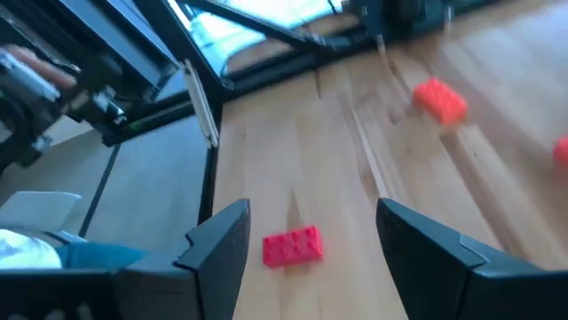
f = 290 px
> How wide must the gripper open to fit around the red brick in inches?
around 1.4 inches
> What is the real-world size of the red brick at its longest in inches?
around 2.6 inches
